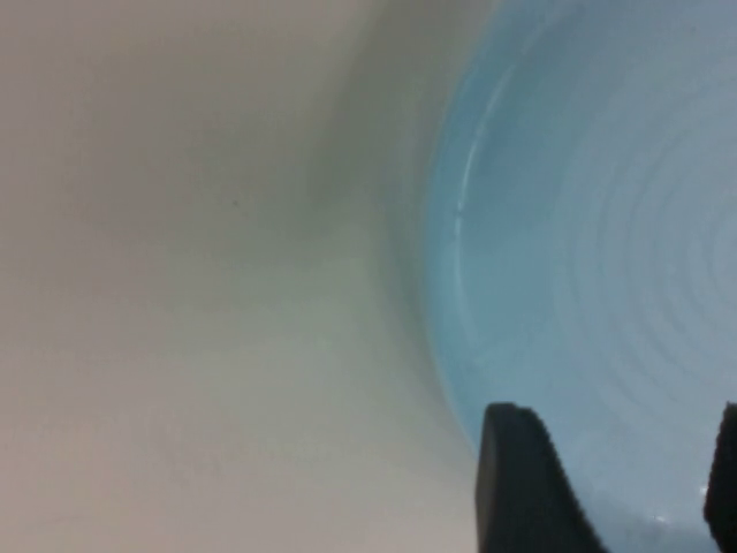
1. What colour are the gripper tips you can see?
The gripper tips are black.
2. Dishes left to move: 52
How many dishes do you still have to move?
52 dishes
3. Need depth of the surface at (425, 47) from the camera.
18.5cm.
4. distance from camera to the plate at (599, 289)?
19.0cm.
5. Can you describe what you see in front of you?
I'm looking closely at a round, light blue dish with faint concentric rings, partly cut off at the right side of my view. It rests on a plain, pale surface with soft shadows. The dark tips of my gripper show along the lower edge.
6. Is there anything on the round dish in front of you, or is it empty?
The part of the dish I can see is empty.
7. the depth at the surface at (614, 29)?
18.4cm.
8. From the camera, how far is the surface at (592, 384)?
19.1cm.
